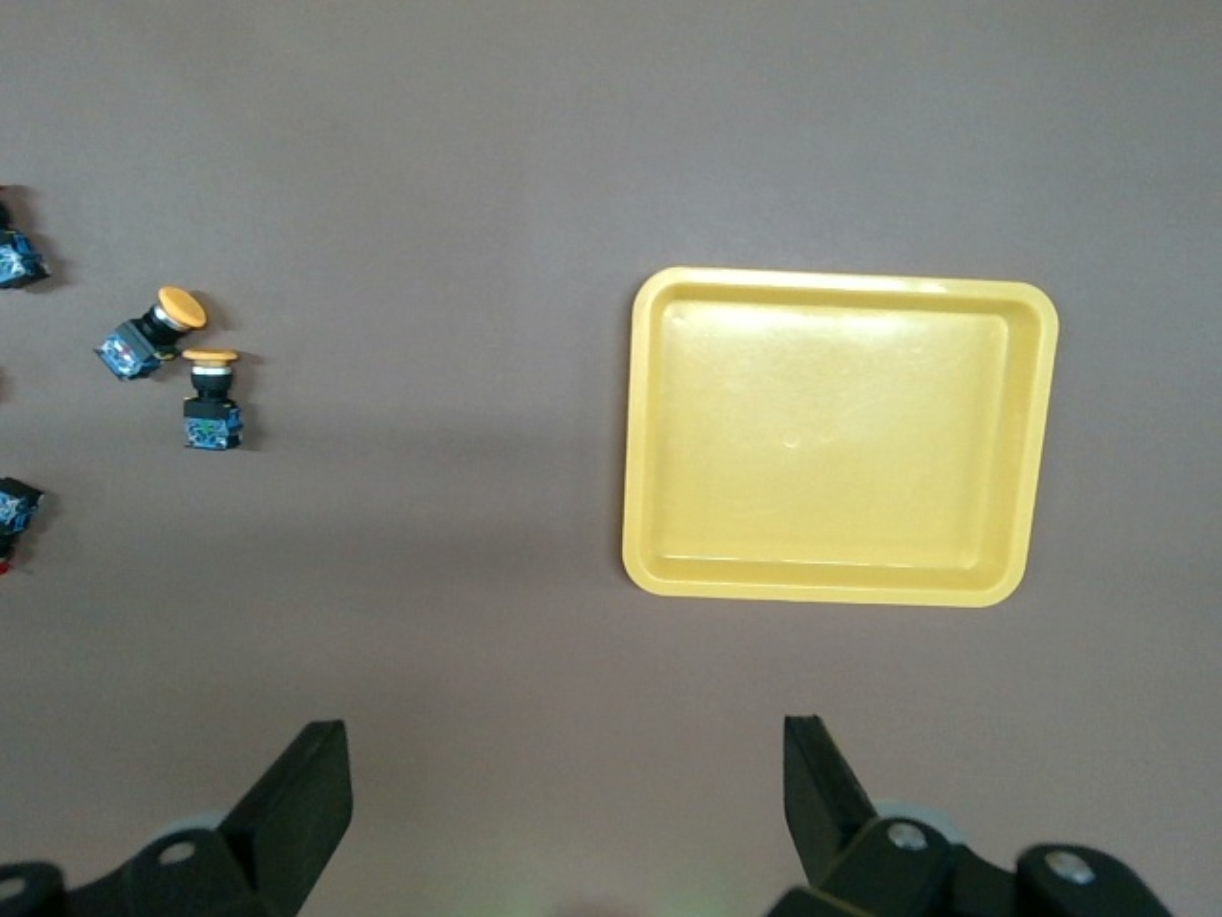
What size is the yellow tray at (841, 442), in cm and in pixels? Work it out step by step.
Real size ≈ 33.2 cm
Opposite edges: (627, 429), (1041, 447)
Size in the image = sqrt((1041 - 627)^2 + (447 - 429)^2) = 414 px
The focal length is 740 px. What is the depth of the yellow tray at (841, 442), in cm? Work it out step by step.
Distance = focal length * real size / size in the image = 740 * 33.2 / 414 = 59.3 cm
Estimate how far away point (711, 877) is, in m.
0.679
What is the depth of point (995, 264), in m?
0.584
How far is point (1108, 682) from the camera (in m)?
0.644
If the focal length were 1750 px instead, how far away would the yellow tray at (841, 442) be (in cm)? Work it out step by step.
Distance = focal length * real size / size in the image = 1750 * 33.2 / 414 = 140.3 cm
